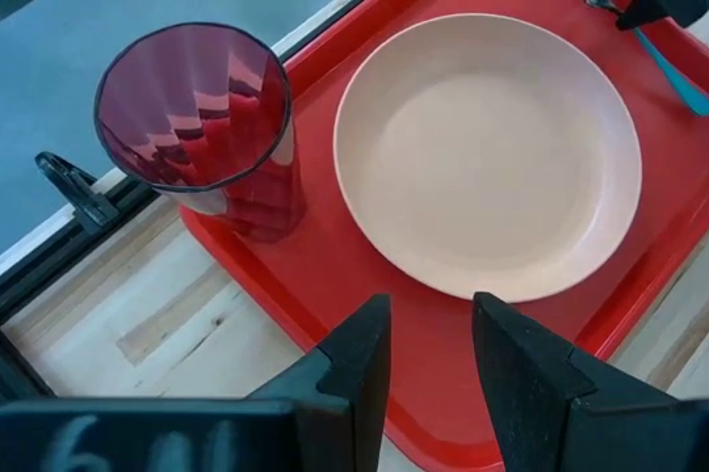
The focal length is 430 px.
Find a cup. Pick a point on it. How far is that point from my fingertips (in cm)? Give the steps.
Where the fingertips would meet: at (437, 313), depth: about 11.0 cm
Cup: at (192, 98), depth: about 24.3 cm
Ahead = object depth - fingertip depth = 24.3 - 11.0 = 13.3 cm
Right of the fingertips: about -12.9 cm
Down from the fingertips: about -10.0 cm
Distance = sqrt(ahead^2 + right^2 + down^2) = sqrt(13.3^2 + (-12.9)^2 + (-10.0)^2) = 21.1 cm
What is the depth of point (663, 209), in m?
0.379
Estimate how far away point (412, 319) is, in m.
0.338
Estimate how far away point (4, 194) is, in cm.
117.1
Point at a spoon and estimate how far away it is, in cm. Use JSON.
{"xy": [693, 97], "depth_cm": 40.6}
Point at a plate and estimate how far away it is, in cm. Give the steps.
Position in the image: (487, 148)
Edge pixels: (333, 144), (641, 169)
Apparent size = sqrt((641 - 333)^2 + (169 - 144)^2) = 309 px
Real size: about 25.1 cm
Depth = focal length * real size / apparent size = 430 * 25.1 / 309 = 34.9 cm
